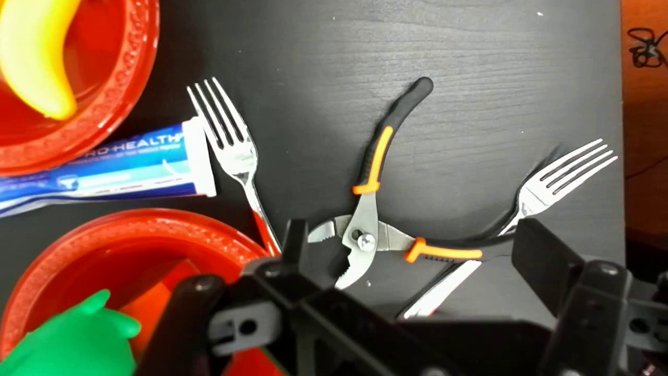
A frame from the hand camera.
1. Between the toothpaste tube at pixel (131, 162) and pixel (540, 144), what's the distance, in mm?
approx. 276 mm
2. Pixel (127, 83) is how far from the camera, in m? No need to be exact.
approx. 0.20 m
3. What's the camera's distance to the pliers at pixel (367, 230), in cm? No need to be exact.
approx. 25 cm
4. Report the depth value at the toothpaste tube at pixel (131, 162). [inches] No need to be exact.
approx. 9 in
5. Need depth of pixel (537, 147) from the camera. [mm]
approx. 276 mm
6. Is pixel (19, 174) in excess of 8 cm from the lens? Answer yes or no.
yes
